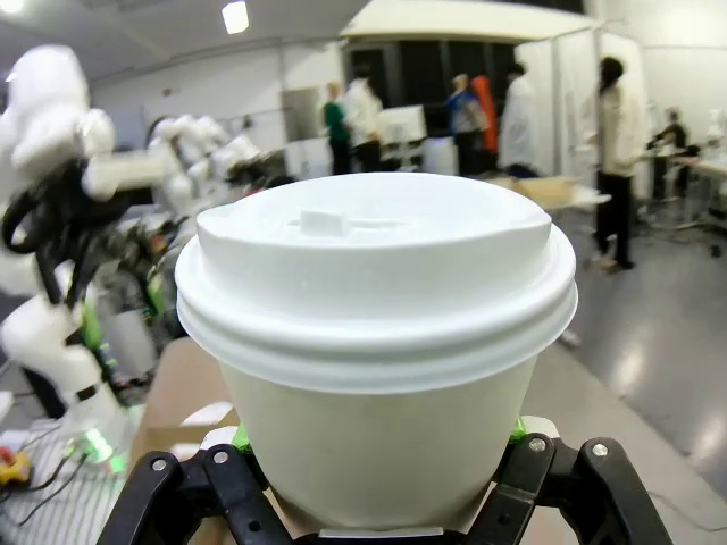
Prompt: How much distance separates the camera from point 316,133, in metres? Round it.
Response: Somewhere near 6.15 m.

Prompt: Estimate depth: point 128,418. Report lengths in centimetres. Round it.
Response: 86 cm, roughly.

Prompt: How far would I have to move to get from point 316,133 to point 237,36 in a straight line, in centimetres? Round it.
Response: Around 199 cm.

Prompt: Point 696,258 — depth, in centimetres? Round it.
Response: Maybe 308 cm.

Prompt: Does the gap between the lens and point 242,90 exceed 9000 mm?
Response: nope

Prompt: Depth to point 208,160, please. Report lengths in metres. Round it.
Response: Roughly 2.24 m from the viewpoint.

